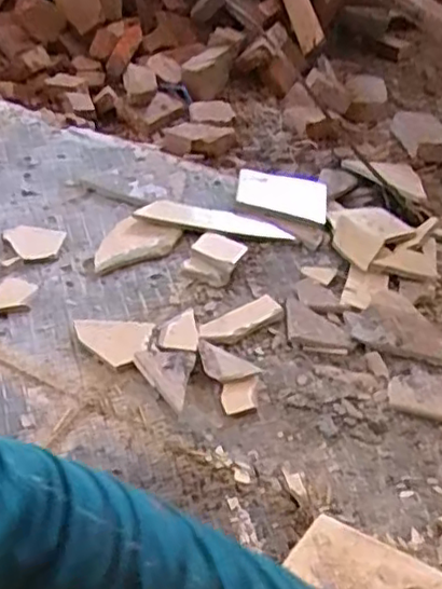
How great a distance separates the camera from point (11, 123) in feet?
3.998

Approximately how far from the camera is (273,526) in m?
0.617

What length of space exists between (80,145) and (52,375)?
546mm

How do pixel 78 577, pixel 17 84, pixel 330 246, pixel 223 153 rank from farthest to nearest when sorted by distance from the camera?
pixel 17 84 → pixel 223 153 → pixel 330 246 → pixel 78 577

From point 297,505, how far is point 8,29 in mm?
1400

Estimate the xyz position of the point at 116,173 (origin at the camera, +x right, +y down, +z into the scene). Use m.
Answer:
(-0.164, -0.190, 1.072)

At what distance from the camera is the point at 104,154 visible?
1.132 m

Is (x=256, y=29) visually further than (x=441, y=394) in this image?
Yes

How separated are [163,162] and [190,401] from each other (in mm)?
528

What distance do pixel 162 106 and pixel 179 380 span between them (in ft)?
2.764

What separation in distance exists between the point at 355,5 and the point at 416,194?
0.771m

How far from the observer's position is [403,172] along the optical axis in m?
1.257

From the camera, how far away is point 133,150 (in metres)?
1.146

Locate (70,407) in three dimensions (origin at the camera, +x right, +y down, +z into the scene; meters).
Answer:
(-0.159, 0.119, 0.715)

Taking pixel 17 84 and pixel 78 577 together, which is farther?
pixel 17 84

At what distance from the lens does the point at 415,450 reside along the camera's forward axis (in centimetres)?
69.5

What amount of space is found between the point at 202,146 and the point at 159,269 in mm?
486

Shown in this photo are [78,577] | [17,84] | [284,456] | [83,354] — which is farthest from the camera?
[17,84]

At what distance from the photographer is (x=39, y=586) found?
0.269 meters

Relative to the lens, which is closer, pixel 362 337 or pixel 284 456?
pixel 284 456

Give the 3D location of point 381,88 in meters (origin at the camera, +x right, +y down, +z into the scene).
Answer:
(0.358, -0.459, 1.544)

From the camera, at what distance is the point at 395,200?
121.3cm

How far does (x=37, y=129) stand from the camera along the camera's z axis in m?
1.207
